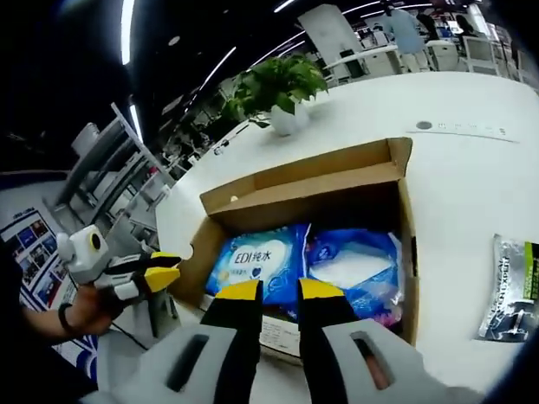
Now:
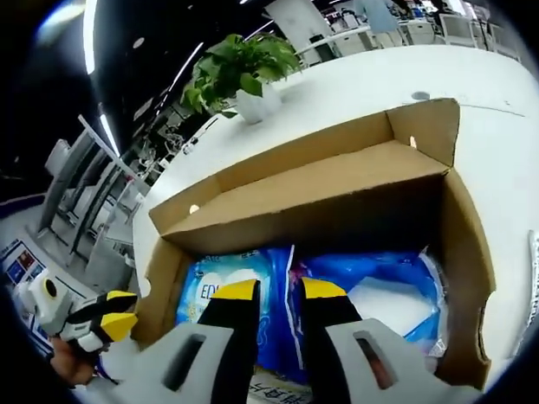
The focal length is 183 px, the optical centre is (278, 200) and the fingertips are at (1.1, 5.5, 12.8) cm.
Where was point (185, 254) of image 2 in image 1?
[224, 231]
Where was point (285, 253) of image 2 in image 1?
[304, 228]
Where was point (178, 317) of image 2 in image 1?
[209, 280]
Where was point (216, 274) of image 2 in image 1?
[249, 246]
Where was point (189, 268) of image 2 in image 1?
[225, 242]
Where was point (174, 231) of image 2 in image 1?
[221, 211]
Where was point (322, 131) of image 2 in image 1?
[339, 150]
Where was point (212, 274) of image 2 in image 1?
[246, 246]
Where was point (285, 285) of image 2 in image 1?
[303, 248]
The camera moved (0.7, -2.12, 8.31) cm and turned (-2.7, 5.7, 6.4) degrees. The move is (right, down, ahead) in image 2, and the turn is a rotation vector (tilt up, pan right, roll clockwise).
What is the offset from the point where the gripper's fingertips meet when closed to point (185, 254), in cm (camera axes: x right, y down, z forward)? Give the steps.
In image 1: (224, 231)
Lens distortion: too large to triangulate
Depth ≈ 22.2 cm
Right of the camera ≈ -12.7 cm
Down from the camera ≈ 7.5 cm
From the fingertips = (right, down, depth) - fingertips = (-12.7, 7.5, 22.2) - (1.1, 5.5, 12.8) = (-13.8, 2.0, 9.4) cm
Would closing now pinch that exact spot? no
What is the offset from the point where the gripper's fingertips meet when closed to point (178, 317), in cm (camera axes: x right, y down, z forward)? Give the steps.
In image 1: (209, 280)
Lens distortion: too large to triangulate
Depth ≈ 17.5 cm
Right of the camera ≈ -13.0 cm
Down from the camera ≈ 15.1 cm
From the fingertips = (right, down, depth) - fingertips = (-13.0, 15.1, 17.5) - (1.1, 5.5, 12.8) = (-14.1, 9.6, 4.7) cm
Would closing now pinch that exact spot? no
